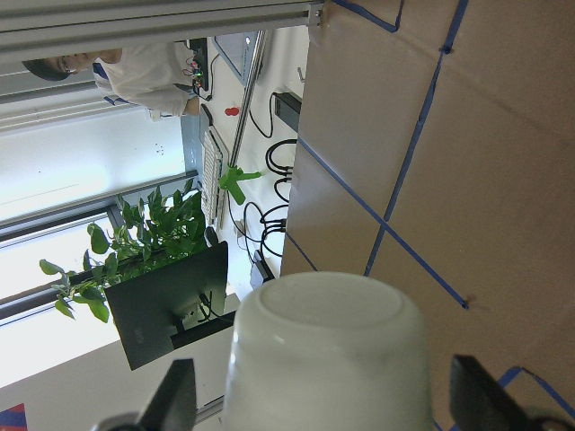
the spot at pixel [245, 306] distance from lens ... 5 inches
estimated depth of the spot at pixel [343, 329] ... 5 inches
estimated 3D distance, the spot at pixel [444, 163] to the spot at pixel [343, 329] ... 16 inches
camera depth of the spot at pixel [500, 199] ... 17 inches
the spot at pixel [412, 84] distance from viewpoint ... 19 inches
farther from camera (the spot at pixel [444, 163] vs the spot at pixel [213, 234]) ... The spot at pixel [213, 234]
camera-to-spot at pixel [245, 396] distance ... 5 inches
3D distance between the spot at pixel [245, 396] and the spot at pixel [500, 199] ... 15 inches
